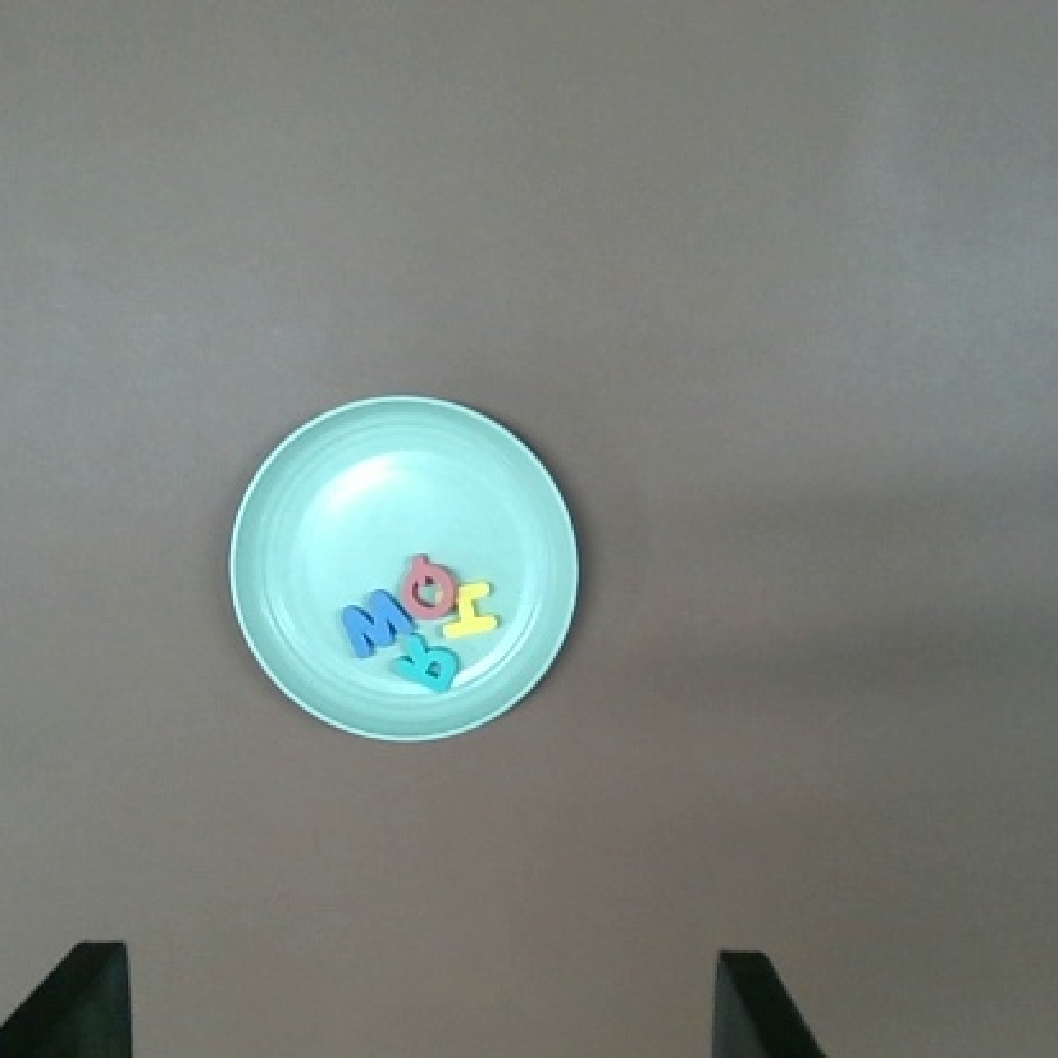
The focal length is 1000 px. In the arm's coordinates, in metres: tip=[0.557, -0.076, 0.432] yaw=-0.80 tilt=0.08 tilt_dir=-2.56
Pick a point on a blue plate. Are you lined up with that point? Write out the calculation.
Blue plate: pixel (390, 480)
Spot straight below the gripper: (479, 614)
Error right in the picture ≈ -0.050 m
Error up in the picture ≈ 0.079 m
Picture right, in the arm's axes = (cos(yaw), sin(yaw)) = (cos(-0.80), sin(-0.80)) = (0.697, -0.717)
Picture up, in the arm's axes = (-sin(yaw), cos(yaw)) = (0.717, 0.697)
Move = error right × picture right + error up × picture up = -0.050 × (0.697, -0.717) + 0.079 × (0.717, 0.697) = (0.022, 0.091) m
Target = tip + move = (0.557, -0.076) + (0.022, 0.091) = (0.579, 0.015) m
Distance to move = √(0.022² + 0.091²) = 0.094 m
Lined up (within 0.02 m)? 0.094 ≥ 0.02, so no
